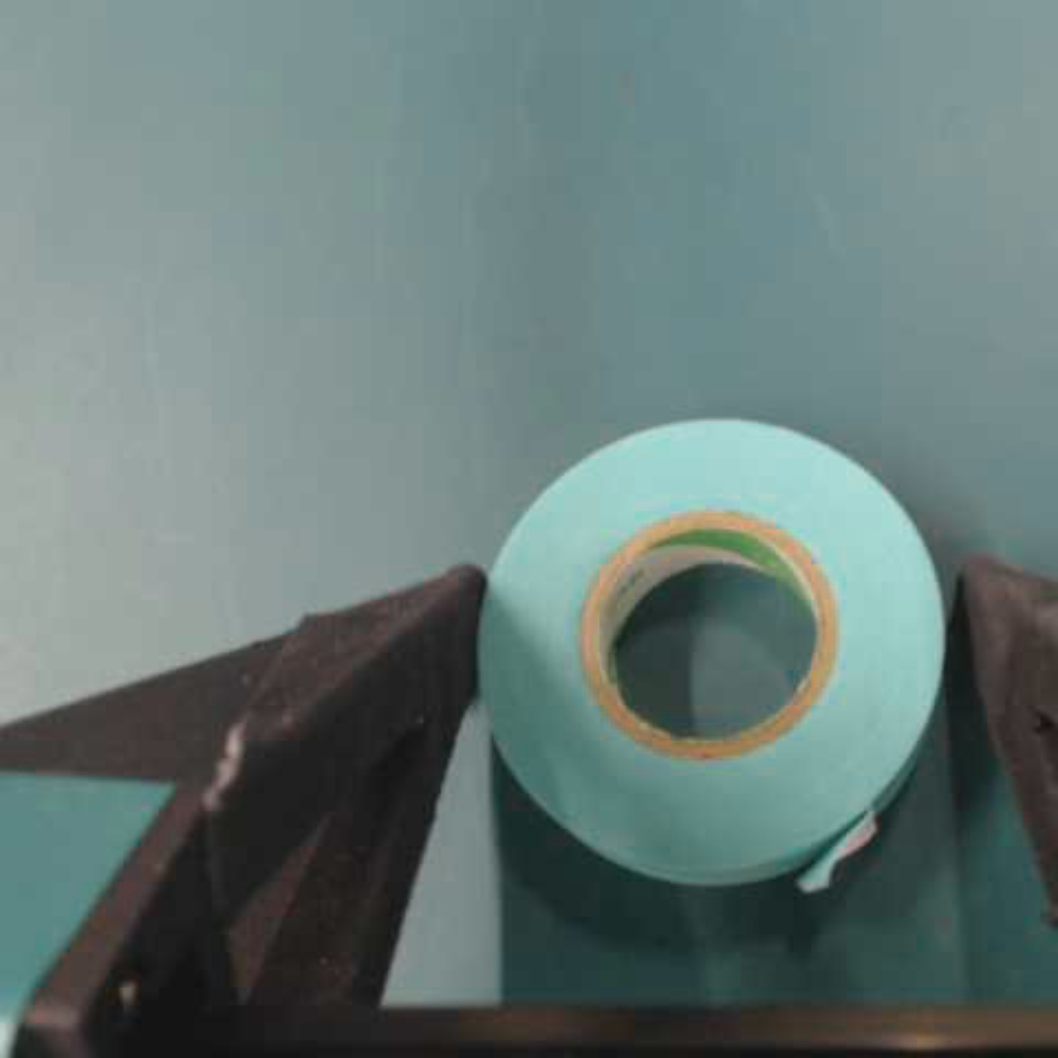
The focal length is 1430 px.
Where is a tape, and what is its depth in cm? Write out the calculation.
Position in the image: (541, 664)
Edge pixels: (711, 422), (711, 887)
Size in the image = 887 - 422 = 465 px
Physical size ≈ 5.4 cm
Depth = focal length · physical size / size in the image = 1430 · 5.4 / 465 = 16.6 cm
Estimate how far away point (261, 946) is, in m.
0.118
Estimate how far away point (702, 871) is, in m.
0.154
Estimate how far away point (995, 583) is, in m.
0.147
